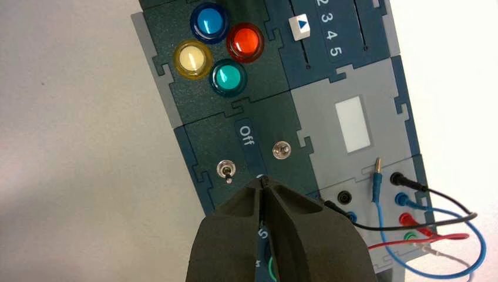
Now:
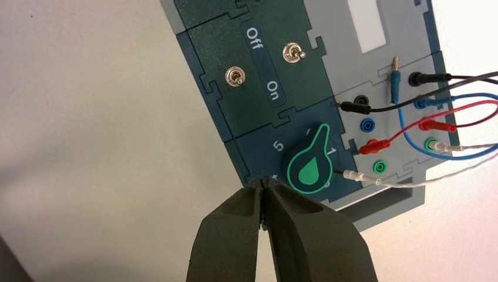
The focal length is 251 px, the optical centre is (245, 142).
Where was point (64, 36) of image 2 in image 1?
[70, 103]
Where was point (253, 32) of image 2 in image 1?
[246, 129]
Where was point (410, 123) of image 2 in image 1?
[390, 219]
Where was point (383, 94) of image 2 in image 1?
[365, 191]
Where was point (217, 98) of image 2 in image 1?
[208, 187]
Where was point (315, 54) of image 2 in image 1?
[302, 152]
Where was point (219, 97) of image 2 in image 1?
[210, 186]
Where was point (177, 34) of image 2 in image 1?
[175, 128]
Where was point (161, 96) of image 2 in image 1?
[157, 162]
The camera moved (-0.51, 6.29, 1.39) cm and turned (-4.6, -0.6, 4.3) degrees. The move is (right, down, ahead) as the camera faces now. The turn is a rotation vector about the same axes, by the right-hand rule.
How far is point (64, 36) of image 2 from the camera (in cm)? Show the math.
In image 1: (70, 103)
Lens distortion: small
Without the rotation = (70, 103) rotated by (4.6, 0.6, -4.3) degrees = (68, 96)
Disparity in y = 96 − 36 = 60 px
Pixels from centre = 96 − 142 = -46 px
Depth = (focal length × move down − pixels from centre × move ahead) / disparity = (251 × 6.29 − (-46) × 1.39) / 60 = (1578.79 − (-63.94)) / 60 = 1642.73 / 60 = 27.4 cm
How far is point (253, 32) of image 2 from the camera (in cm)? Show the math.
In image 1: (246, 129)
Lens distortion: small
Without the rotation = (246, 129) rotated by (4.6, 0.6, -4.3) degrees = (247, 109)
Disparity in y = 109 − 32 = 77 px
Pixels from centre = 109 − 142 = -33 px
Depth = (focal length × move down − pixels from centre × move ahead) / disparity = (251 × 6.29 − (-33) × 1.39) / 77 = (1578.79 − (-45.87)) / 77 = 1624.66 / 77 = 21.1 cm
